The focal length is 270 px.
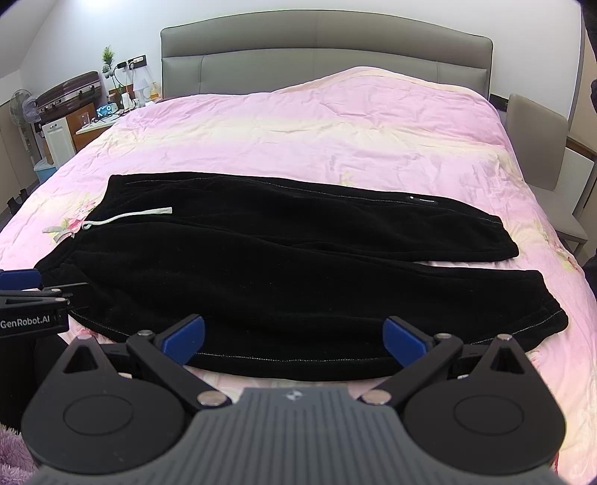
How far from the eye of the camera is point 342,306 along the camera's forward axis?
1.223ft

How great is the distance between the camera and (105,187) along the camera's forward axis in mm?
654

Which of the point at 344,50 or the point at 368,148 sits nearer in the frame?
the point at 368,148

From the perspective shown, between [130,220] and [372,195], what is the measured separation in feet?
1.611

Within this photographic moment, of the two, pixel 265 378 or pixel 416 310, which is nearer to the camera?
pixel 265 378

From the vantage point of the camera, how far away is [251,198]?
1.714 ft

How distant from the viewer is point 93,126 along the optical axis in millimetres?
1379

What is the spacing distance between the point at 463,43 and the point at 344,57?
654 mm

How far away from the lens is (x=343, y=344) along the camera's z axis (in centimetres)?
33.5

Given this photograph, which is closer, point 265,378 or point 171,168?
point 265,378

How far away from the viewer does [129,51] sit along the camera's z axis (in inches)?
52.42

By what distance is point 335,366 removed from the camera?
31.2 centimetres

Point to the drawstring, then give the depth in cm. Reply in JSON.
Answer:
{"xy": [156, 211], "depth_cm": 48.0}

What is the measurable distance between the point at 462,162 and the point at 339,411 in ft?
2.763

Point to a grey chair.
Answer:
(541, 149)

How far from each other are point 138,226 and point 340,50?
4.207ft

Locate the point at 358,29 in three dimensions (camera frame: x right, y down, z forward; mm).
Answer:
(314, -1113, 1028)

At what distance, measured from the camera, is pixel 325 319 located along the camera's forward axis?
1.151ft

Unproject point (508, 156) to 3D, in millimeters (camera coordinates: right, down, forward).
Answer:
(792, -356, 758)
